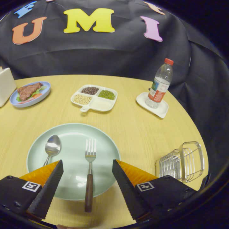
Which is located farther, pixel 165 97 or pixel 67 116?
pixel 165 97

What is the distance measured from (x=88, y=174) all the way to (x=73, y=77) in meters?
0.584

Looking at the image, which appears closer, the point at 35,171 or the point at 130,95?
the point at 35,171

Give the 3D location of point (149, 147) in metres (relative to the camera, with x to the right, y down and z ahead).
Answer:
(0.101, 0.101, 0.261)

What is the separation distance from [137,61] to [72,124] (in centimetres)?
75.0

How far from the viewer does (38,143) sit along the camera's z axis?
0.585ft

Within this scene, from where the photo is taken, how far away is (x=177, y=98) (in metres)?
0.918

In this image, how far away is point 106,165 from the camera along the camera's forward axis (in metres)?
0.193

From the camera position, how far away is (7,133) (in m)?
0.178

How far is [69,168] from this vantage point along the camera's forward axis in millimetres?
170

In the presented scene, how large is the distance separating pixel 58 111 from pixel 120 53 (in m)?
0.657

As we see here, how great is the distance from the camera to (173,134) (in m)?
0.312

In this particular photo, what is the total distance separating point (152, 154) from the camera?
24.2cm

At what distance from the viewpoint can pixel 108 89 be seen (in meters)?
0.448

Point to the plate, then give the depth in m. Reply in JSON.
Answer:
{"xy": [104, 135], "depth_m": 0.234}

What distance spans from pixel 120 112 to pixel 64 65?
23.70 inches

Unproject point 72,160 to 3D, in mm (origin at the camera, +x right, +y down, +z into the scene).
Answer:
(-86, 115, 189)

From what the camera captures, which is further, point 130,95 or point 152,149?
point 130,95
